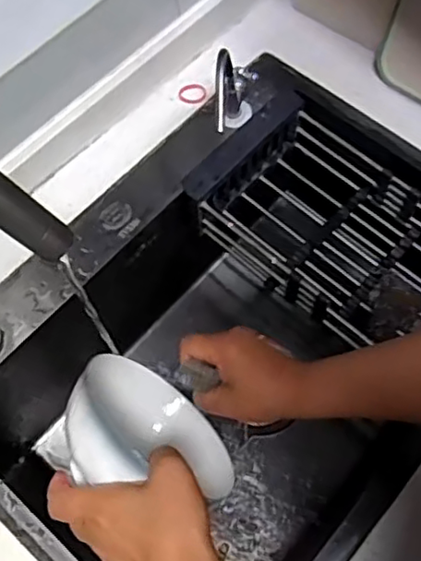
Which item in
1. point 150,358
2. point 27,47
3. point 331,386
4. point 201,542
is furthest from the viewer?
point 150,358

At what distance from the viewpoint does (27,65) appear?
0.642m

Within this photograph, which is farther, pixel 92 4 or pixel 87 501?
pixel 92 4

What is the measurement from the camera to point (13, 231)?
0.320 m

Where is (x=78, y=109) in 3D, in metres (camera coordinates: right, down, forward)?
(-0.143, -0.187, 0.688)

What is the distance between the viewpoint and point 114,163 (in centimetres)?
71.0

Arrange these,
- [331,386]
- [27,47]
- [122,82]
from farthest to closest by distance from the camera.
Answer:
[122,82]
[27,47]
[331,386]

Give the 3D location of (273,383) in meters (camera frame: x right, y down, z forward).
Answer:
(0.049, 0.080, 0.475)

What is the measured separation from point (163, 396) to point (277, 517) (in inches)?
11.43

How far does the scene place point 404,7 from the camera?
66.1 centimetres

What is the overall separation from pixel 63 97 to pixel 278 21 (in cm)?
28.1

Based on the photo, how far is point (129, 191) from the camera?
699mm

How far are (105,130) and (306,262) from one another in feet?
0.918

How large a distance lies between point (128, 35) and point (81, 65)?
0.065 m

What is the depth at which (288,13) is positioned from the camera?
76.7cm

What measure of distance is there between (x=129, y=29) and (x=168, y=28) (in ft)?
0.162

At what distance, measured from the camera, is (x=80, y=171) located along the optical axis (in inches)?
27.87

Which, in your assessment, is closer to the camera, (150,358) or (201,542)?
(201,542)

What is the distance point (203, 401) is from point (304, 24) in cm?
51.1

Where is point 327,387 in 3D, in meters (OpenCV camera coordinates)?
(0.088, 0.081, 0.458)

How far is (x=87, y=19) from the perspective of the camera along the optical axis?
657 mm

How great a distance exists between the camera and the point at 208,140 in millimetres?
733

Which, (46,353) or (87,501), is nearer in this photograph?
(87,501)
